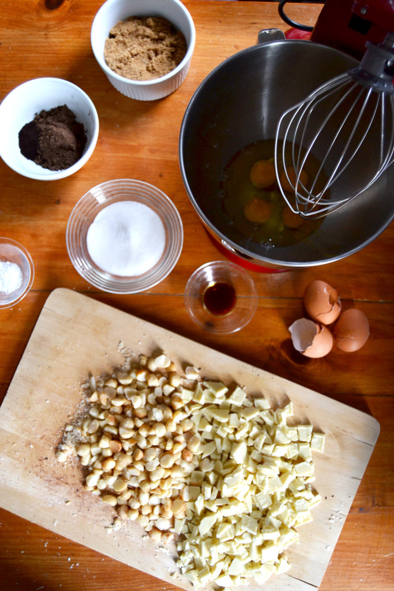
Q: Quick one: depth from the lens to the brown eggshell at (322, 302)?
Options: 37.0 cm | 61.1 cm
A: 61.1 cm
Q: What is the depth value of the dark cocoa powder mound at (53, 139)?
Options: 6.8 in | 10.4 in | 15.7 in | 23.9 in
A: 23.9 in
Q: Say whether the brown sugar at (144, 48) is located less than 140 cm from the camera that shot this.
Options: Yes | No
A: Yes
